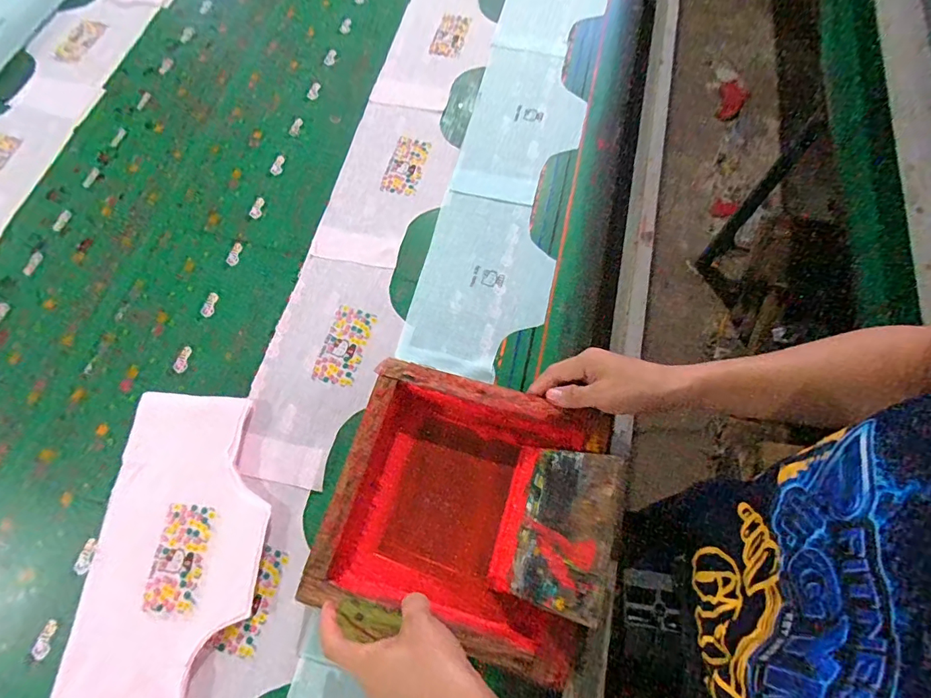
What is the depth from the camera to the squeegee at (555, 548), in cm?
44.0
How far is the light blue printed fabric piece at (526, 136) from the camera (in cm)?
67.6
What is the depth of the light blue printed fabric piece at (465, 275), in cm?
57.7
